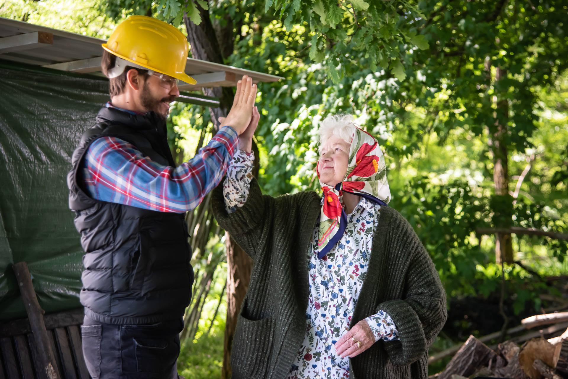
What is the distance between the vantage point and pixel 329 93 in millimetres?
4852

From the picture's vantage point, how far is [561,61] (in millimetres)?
6176

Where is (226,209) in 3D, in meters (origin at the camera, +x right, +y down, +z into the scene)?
(-0.25, 0.09, 2.41)

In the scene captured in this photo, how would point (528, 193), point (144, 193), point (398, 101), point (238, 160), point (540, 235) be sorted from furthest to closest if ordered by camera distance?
point (528, 193), point (540, 235), point (398, 101), point (238, 160), point (144, 193)

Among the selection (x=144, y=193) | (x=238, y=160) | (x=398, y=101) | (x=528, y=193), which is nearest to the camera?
(x=144, y=193)

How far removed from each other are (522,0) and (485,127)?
156cm

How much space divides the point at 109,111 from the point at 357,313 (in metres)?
1.31

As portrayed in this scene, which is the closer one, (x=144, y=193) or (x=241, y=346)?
(x=144, y=193)

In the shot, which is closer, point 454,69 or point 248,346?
point 248,346

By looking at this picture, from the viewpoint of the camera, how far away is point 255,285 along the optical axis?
2.49 metres

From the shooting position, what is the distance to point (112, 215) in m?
1.92

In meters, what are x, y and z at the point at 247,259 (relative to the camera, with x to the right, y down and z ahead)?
(-0.31, 0.59, 4.57)

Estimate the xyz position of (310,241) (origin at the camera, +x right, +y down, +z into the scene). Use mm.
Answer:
(119, 237, 2484)

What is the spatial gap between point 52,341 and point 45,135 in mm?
1203

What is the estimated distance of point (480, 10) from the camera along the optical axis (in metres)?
5.61

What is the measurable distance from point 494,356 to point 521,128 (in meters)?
2.26

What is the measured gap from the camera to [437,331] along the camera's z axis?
97.9 inches

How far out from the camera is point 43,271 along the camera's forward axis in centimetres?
324

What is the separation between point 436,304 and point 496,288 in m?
4.47

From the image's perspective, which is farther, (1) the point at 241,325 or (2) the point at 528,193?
(2) the point at 528,193

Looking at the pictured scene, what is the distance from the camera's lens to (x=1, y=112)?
3025 mm

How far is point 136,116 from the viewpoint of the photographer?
2008mm

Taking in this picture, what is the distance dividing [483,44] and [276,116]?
2110mm
